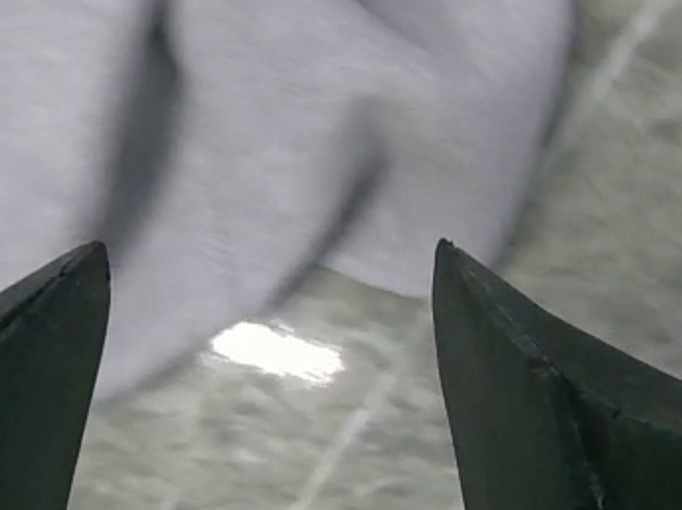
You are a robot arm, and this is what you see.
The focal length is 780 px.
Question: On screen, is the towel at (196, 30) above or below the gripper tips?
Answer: above

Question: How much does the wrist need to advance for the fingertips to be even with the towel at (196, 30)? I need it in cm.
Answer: 10.0

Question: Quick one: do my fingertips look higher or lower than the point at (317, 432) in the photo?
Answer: higher

